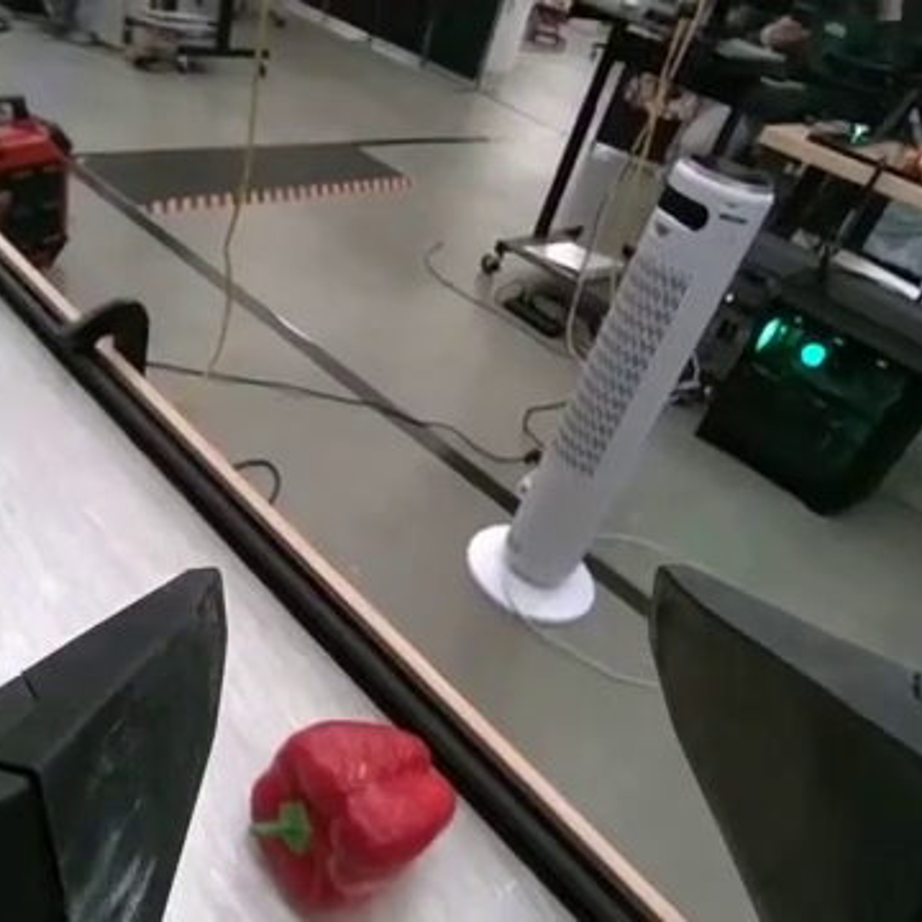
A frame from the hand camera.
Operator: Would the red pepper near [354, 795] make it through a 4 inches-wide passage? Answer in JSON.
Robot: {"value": true}
